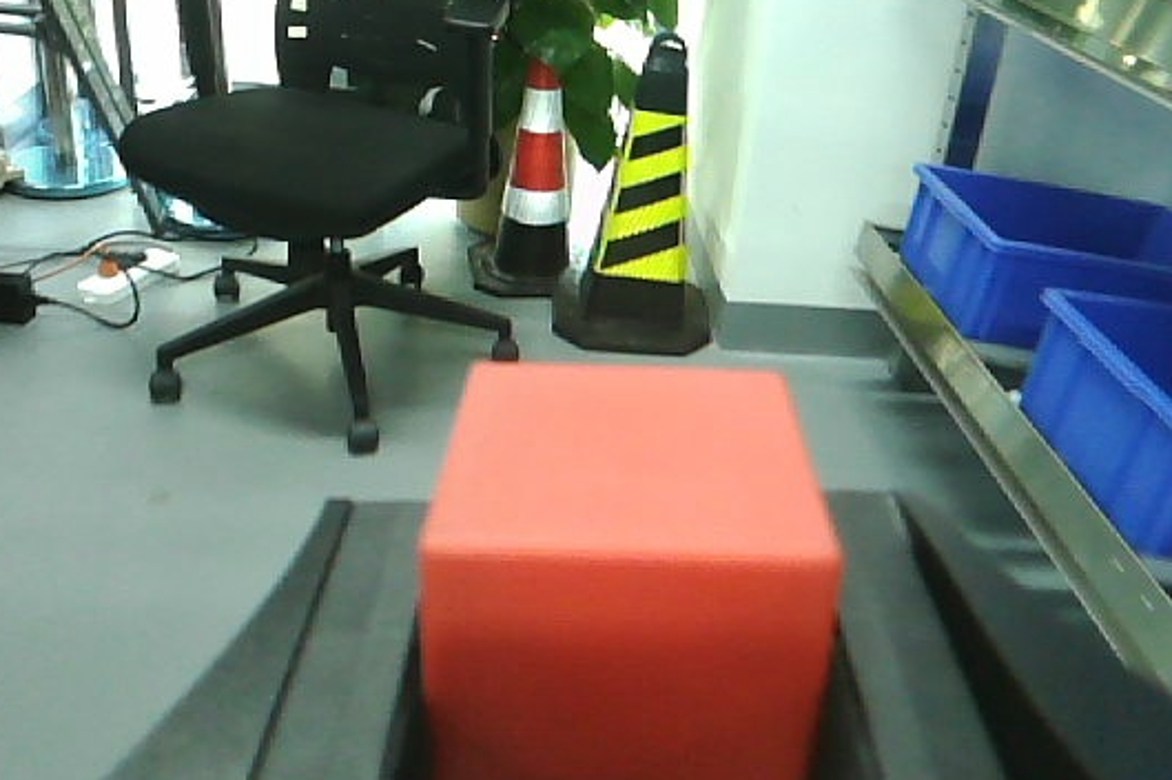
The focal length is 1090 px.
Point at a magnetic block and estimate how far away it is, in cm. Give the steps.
Position in the image: (634, 559)
Opposite edges: (422, 600), (836, 600)
Size in pixels = 836 - 422 = 414 px
Physical size ≈ 3.1 cm
Depth = focal length · physical size / size in pixels = 1090 · 3.1 / 414 = 8.2 cm
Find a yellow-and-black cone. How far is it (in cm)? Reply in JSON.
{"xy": [634, 304], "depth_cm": 224.2}
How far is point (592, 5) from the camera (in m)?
2.272
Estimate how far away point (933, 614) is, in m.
0.087
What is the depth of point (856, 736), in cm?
7.7
